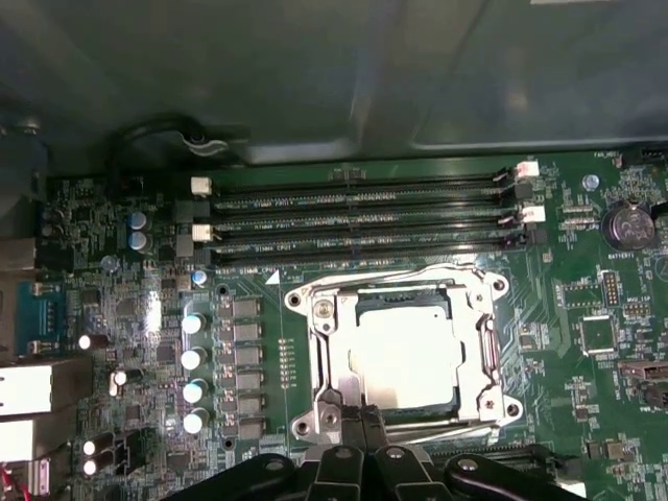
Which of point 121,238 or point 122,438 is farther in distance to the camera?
point 121,238

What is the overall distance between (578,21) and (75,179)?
0.669 ft

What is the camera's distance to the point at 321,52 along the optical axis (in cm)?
11.8

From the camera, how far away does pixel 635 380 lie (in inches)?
7.40

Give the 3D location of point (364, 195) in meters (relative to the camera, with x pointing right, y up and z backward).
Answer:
(0.014, 0.028, -0.192)

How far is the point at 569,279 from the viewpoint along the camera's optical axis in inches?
7.60

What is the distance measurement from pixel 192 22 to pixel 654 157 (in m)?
0.211

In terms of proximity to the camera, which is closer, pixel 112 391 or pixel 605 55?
pixel 605 55

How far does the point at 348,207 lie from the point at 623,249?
0.435 ft

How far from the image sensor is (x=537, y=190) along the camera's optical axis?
0.650 feet

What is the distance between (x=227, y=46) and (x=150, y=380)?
14.0 cm

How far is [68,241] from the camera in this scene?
0.608ft

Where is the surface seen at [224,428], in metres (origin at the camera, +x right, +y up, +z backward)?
(-0.047, -0.075, -0.177)

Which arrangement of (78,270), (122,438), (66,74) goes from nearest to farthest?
(66,74)
(122,438)
(78,270)

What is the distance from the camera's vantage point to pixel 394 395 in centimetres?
17.5

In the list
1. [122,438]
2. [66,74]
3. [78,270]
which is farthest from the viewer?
[78,270]

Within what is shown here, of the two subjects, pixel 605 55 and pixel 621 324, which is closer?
pixel 605 55

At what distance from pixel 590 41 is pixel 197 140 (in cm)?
14.0

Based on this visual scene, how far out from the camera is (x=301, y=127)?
0.168 m

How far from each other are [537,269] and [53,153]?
0.711ft

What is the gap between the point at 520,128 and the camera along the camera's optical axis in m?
0.177

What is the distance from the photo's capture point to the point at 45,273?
0.175 metres

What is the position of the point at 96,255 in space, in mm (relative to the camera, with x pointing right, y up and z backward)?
(-107, 0, -185)
